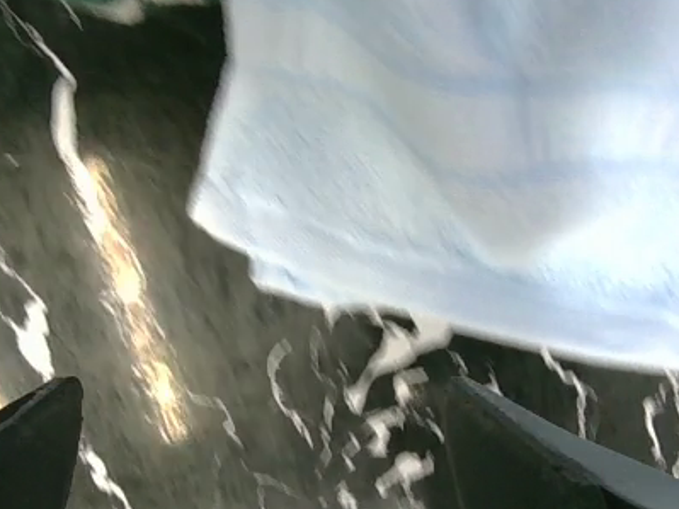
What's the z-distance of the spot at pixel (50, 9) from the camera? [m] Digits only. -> 0.18
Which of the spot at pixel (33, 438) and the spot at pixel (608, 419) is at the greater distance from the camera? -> spot at pixel (608, 419)
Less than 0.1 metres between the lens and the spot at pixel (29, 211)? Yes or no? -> no
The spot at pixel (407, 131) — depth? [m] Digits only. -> 0.18
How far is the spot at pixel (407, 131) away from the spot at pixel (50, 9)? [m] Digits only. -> 0.10
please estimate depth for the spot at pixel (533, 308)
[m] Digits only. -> 0.20
